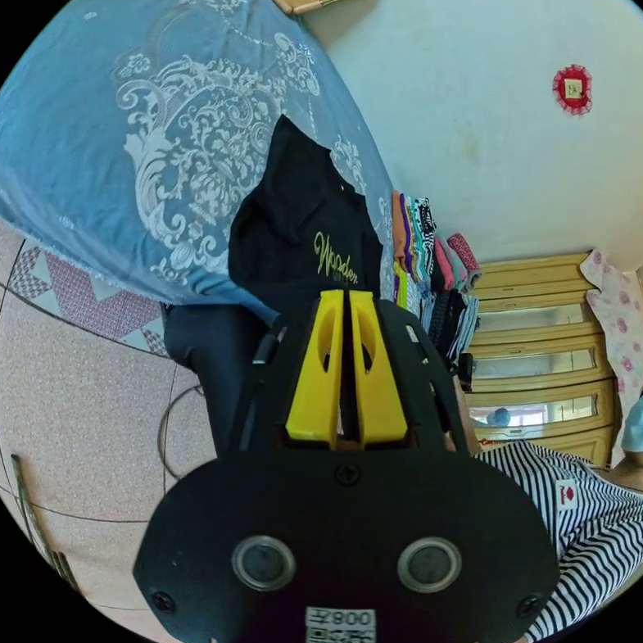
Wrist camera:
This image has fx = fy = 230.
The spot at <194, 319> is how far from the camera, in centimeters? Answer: about 49.3 centimeters
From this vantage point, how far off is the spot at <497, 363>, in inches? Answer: about 78.7 inches
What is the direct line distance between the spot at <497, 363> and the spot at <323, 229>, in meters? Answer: about 2.398 meters
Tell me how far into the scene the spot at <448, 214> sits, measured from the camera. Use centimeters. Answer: about 179.5 centimeters
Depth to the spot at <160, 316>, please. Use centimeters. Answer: about 94.1 centimeters
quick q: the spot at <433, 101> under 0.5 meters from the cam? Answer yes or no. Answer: no
